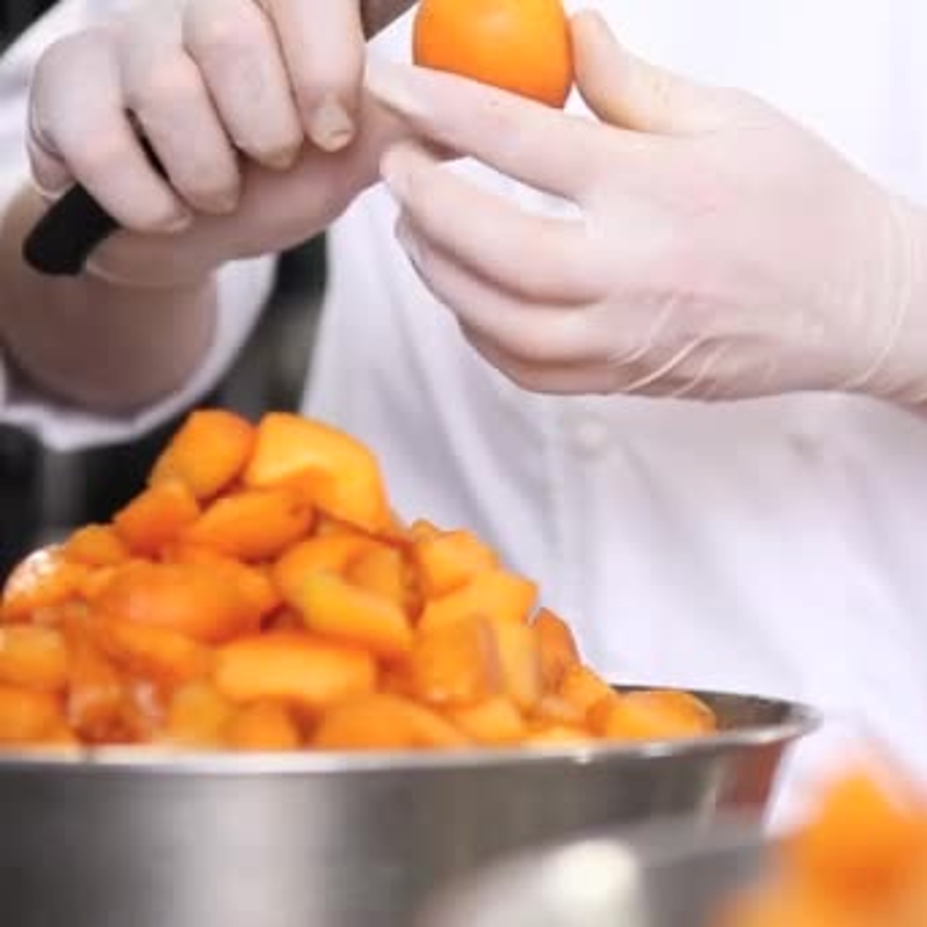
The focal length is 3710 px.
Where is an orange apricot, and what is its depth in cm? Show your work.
Position in the image: (321, 470)
Opposite edges: (258, 432), (391, 519)
Apparent size = sqrt((391 - 258)**2 + (519 - 432)**2) = 159 px
Physical size ~ 4.1 cm
Distance from the camera = focal length * physical size / apparent size = 3710 * 4.1 / 159 = 95.7 cm
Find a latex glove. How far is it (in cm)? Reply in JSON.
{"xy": [681, 242], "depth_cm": 117.4}
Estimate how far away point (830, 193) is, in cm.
120.5
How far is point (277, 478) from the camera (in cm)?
96.7
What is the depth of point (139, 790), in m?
0.857
